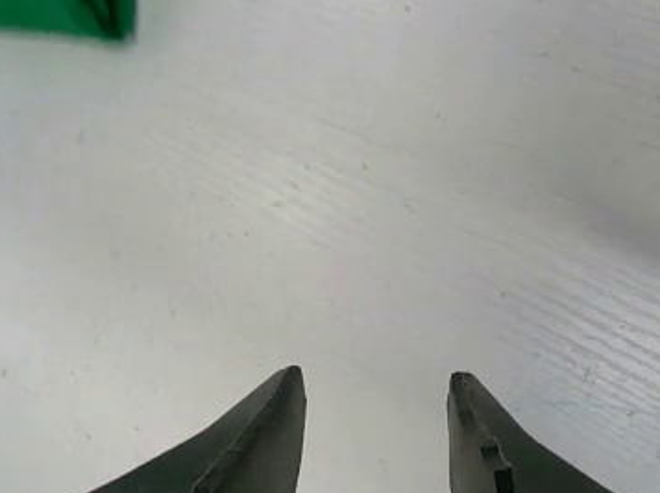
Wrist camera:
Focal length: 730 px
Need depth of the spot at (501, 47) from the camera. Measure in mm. 228mm
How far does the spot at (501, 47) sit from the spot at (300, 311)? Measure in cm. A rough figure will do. 13cm
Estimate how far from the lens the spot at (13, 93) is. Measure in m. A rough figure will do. 0.36m
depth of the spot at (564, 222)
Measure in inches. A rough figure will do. 9in
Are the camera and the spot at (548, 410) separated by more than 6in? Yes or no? Yes
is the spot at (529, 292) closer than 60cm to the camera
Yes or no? Yes
